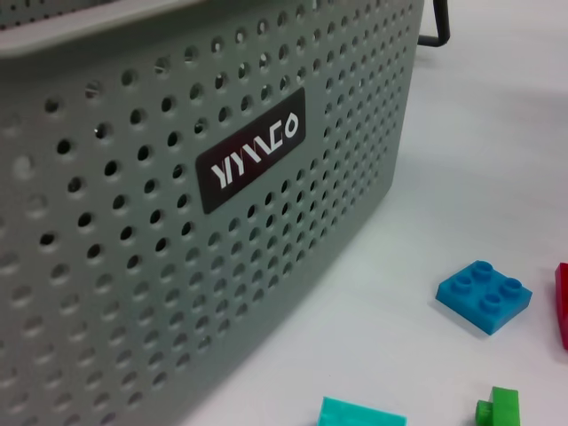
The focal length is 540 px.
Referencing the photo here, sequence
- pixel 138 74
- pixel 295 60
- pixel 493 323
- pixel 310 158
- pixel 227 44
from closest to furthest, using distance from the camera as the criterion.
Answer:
pixel 138 74, pixel 227 44, pixel 295 60, pixel 310 158, pixel 493 323

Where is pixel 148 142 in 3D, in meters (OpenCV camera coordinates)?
(-0.034, -0.020, 0.143)

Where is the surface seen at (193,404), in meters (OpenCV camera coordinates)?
(-0.033, 0.072, 0.210)

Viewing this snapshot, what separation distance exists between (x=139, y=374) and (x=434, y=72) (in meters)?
0.445

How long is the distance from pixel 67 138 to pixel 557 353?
224 mm

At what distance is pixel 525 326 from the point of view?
0.256 metres

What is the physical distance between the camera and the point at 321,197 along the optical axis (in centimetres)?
23.7

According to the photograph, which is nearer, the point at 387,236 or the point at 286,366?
the point at 286,366

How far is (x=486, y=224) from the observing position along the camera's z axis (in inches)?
12.69

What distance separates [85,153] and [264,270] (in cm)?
10.1

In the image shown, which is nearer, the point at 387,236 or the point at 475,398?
the point at 475,398

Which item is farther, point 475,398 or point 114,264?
point 475,398

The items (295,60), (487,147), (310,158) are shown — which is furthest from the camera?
(487,147)

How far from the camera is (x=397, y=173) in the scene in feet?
1.217

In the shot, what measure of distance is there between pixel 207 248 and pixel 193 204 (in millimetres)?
20

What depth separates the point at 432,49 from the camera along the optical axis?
58.1 cm

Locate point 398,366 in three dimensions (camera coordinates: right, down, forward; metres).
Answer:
(0.052, 0.065, 0.236)

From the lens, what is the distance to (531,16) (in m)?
0.685

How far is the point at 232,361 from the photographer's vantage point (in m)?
0.221

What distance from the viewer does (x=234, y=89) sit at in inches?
6.39

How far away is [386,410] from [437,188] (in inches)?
6.98

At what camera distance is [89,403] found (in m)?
0.162

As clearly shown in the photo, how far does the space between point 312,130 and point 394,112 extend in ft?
0.310
